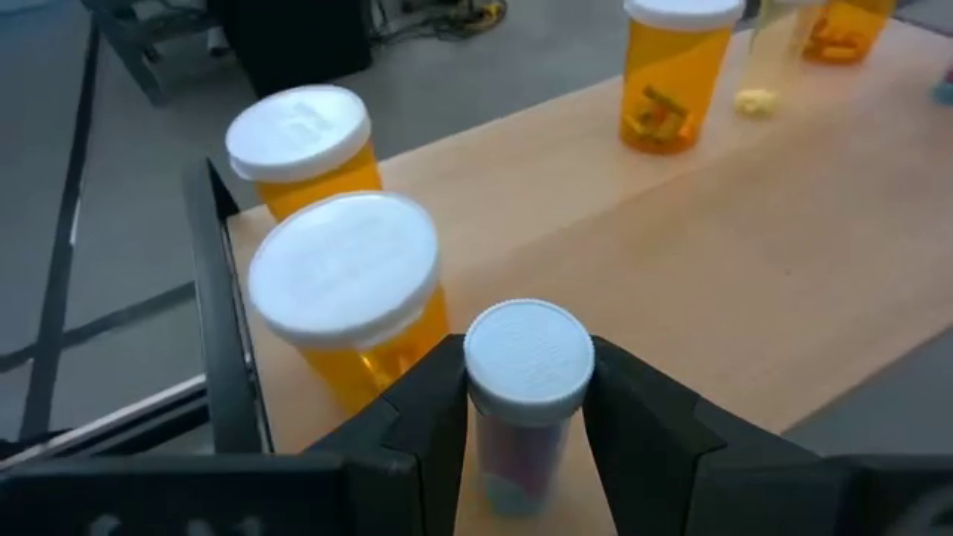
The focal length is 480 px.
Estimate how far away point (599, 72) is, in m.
2.166
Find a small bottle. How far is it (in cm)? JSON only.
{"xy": [524, 389], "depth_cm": 8.8}
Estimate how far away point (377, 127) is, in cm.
204.7
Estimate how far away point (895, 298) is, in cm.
16.6
